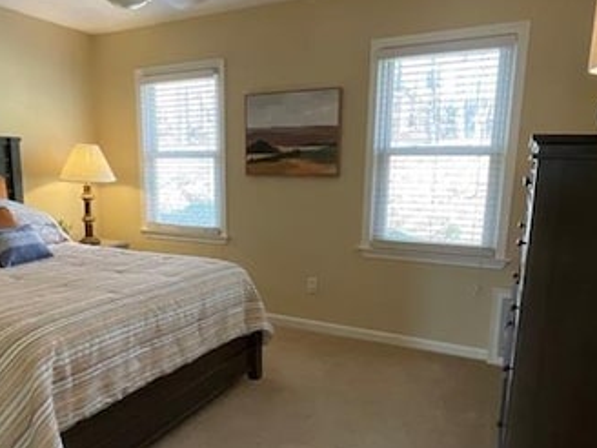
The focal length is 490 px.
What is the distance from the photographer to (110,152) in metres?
4.52

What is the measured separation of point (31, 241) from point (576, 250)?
8.81ft

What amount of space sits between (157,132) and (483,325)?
3.05 m

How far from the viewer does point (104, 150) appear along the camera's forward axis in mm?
4542

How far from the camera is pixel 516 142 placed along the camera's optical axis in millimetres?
3142

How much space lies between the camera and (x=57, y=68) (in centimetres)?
411

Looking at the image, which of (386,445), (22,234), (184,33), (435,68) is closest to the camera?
(386,445)

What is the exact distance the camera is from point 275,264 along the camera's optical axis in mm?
3937

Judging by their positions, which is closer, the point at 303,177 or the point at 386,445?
the point at 386,445

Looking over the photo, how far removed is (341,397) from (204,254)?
6.46 ft

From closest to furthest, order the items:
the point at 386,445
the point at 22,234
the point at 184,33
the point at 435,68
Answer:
the point at 386,445 < the point at 22,234 < the point at 435,68 < the point at 184,33

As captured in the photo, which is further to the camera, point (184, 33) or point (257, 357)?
point (184, 33)

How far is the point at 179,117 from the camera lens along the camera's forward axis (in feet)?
13.8

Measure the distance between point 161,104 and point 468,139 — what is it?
2.54 metres

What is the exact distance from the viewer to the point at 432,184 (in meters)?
3.41

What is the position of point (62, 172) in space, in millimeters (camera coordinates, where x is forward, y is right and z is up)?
(3891, -1953, 418)

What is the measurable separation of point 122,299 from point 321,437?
1.16 meters

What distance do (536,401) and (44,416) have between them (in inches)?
66.7

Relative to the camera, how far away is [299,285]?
12.7 feet

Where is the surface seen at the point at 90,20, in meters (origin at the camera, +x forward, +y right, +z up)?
(4.04, -1.75, 1.68)

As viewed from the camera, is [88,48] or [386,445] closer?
[386,445]

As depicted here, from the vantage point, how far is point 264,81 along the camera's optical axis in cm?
380

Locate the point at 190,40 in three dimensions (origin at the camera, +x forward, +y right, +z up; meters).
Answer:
(4.04, -0.91, 1.48)
